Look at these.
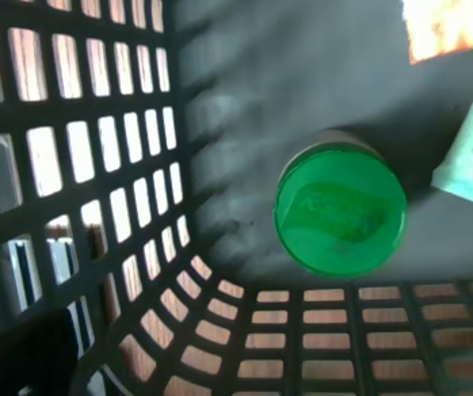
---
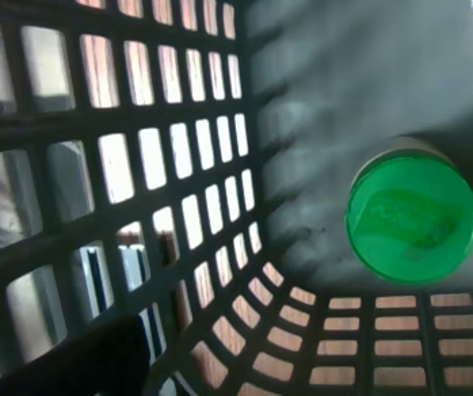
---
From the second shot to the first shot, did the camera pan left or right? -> right
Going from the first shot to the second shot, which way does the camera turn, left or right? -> left
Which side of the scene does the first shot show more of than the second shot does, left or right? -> right
